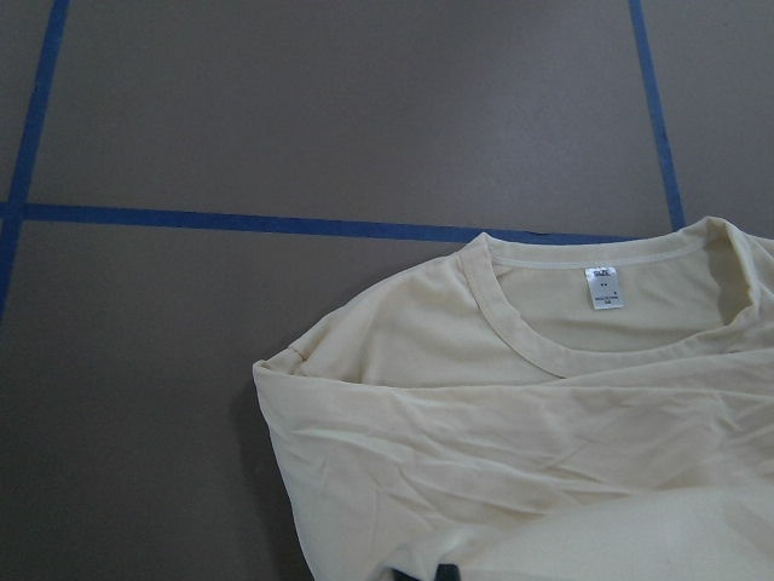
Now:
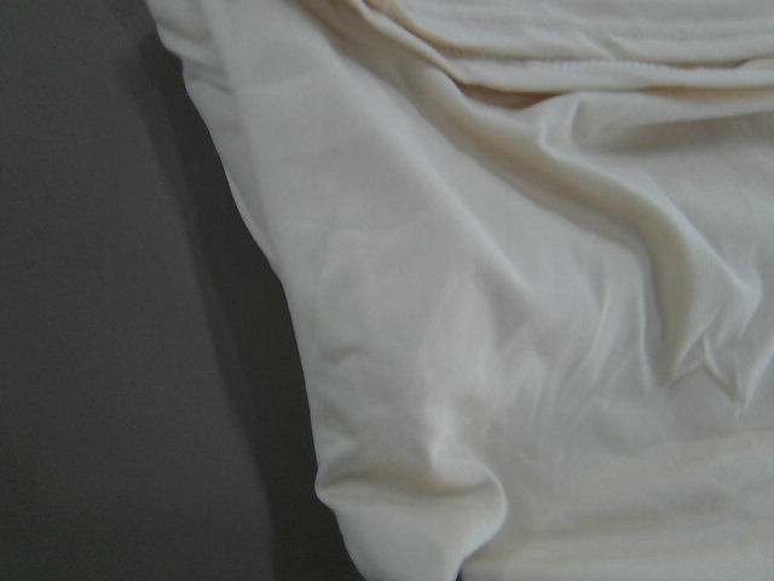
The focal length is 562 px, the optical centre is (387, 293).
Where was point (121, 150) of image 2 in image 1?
[226, 439]
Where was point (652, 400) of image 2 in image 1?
out of view
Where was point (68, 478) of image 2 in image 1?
out of view
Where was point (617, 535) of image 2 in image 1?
out of view
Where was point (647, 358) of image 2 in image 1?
out of view
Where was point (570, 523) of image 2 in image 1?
out of view
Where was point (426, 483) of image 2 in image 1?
out of view
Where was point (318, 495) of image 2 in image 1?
out of view
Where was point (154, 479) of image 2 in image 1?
out of view
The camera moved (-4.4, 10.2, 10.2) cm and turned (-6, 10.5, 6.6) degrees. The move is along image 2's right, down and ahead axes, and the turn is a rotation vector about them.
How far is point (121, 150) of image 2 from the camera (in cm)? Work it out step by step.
Same point in image 1: (226, 439)
Lens distortion: small
Without the rotation = (226, 439) rotated by (6, -10.5, -6.6) degrees = (129, 410)
Shift in y = 410 - 150 = 260 px
Pixels from centre = 410 - 293 = 117 px
Depth = (focal length * move down - pixels from centre * move ahead) / shift = (562 * 10.2 - 117 * 10.2) / 260 = (5732.4 - 1193.4) / 260 = 4539 / 260 = 17.5 cm
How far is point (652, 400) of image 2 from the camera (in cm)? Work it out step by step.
Same point in image 1: out of view, so can't triangulate
Depth by eye ≈ 20.4 cm
